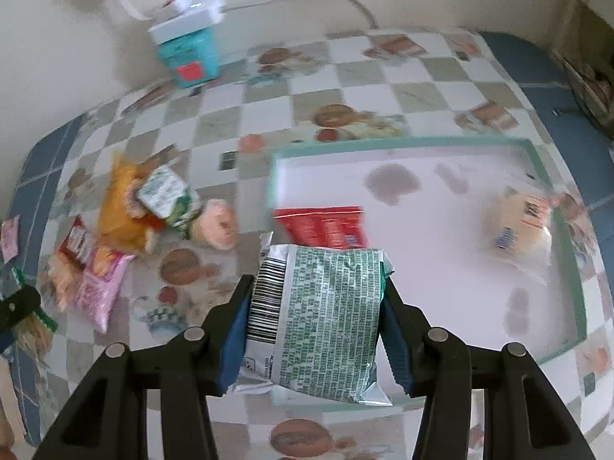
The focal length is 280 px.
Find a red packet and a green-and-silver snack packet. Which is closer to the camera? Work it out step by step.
Red packet: at (313, 227), depth ~ 21.8 cm
Green-and-silver snack packet: at (316, 300), depth ~ 9.8 cm
Comparison: 9.8 < 21.8
Answer: green-and-silver snack packet
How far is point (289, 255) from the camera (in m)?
0.106
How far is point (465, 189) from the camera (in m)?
0.256
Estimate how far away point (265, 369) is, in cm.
8.7
